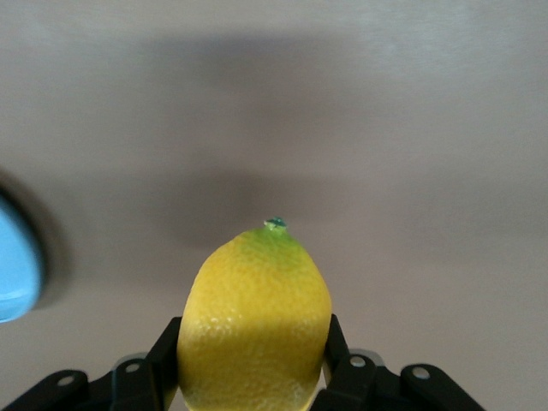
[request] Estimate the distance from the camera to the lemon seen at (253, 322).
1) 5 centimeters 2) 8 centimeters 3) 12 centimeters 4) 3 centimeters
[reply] 3
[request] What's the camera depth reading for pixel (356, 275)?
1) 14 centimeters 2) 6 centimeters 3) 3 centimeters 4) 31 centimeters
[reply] 4
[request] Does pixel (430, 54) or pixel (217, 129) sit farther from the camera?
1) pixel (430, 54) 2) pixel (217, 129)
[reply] 2
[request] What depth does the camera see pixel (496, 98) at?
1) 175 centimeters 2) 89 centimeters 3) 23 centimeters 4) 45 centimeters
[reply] 3
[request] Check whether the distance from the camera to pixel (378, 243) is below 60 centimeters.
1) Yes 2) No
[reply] 1
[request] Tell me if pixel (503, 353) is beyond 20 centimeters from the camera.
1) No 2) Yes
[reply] 2
